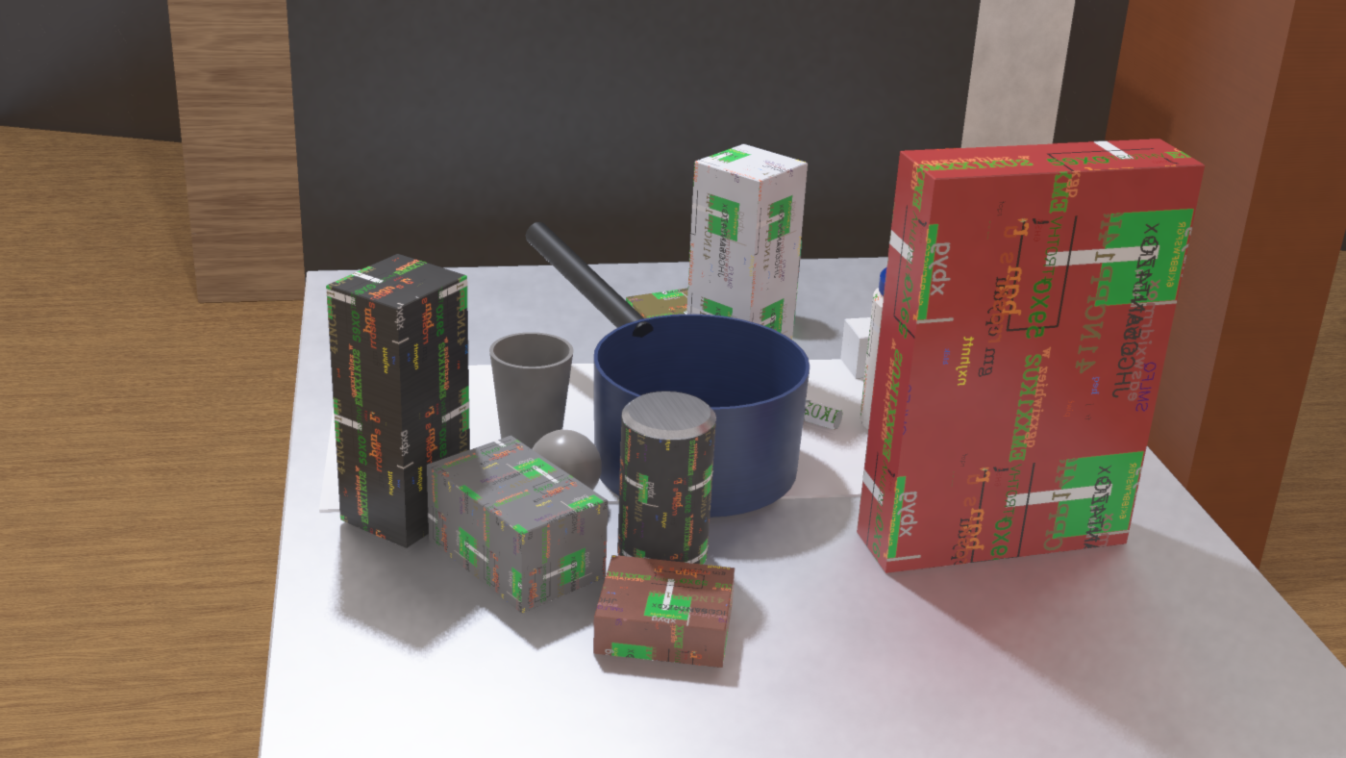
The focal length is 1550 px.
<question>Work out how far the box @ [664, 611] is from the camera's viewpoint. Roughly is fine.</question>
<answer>~40 inches</answer>
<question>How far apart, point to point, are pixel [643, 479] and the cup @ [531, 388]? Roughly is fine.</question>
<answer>~7 inches</answer>
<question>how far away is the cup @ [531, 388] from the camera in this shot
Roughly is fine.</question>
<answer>~47 inches</answer>
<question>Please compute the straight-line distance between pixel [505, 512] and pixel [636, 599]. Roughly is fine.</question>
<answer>~4 inches</answer>
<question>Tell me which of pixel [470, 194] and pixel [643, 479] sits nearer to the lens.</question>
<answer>Pixel [643, 479]</answer>
